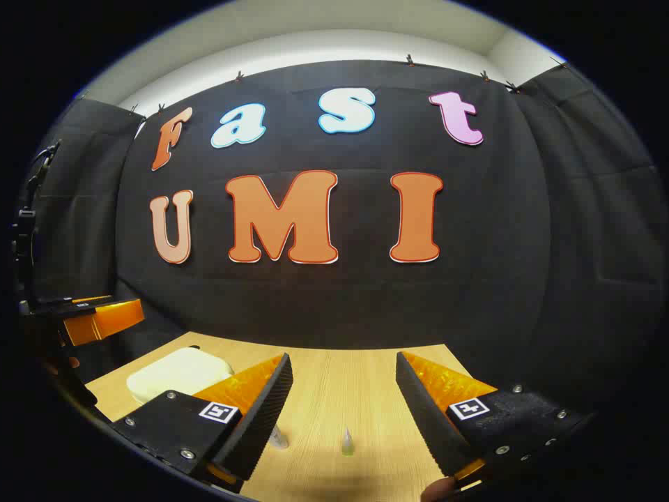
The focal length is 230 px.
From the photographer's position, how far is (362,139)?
0.606 meters

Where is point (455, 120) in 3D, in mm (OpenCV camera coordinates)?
(413, -514, 567)

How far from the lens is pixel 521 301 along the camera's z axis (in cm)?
60.0

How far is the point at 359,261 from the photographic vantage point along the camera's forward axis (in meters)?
0.660

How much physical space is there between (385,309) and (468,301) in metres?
0.305

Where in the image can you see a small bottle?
(347, 442)

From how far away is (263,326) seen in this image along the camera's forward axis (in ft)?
2.403

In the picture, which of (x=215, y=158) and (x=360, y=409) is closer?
(x=360, y=409)

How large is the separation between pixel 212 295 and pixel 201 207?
361 mm

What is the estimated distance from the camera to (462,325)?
681 millimetres

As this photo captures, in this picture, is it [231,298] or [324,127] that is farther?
[231,298]

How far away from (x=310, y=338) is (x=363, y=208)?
522 millimetres

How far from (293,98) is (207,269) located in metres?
0.745

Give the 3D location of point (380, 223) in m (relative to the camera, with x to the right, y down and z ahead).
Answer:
(0.132, -0.091, 0.639)

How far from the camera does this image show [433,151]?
1.961ft

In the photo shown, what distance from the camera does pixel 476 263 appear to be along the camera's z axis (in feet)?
2.096

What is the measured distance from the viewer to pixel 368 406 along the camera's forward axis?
421mm

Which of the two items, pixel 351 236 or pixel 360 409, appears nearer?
pixel 360 409

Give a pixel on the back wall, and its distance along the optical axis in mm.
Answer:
(336, 300), 690 mm
